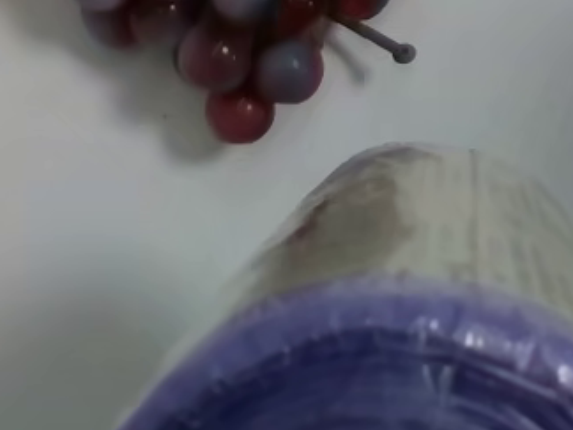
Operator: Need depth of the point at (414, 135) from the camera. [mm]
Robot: 325 millimetres from the camera.
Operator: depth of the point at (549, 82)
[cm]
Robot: The depth is 32.8 centimetres.
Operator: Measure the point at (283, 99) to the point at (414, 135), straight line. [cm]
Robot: It's about 5.3 centimetres.
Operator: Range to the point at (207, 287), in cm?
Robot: That's 32.0 centimetres.
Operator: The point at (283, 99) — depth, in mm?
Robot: Roughly 290 millimetres.
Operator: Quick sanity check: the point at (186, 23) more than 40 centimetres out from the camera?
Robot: no
